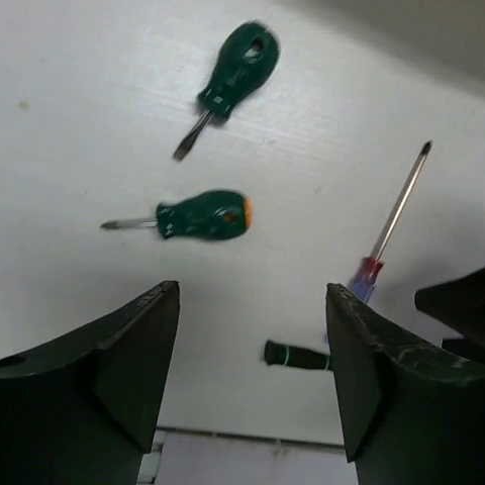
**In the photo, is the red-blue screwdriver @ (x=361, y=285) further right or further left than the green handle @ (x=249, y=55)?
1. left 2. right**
2

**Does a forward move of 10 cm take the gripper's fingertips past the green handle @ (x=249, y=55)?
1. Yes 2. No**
2

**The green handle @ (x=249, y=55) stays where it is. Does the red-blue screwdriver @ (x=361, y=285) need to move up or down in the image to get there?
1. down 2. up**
2

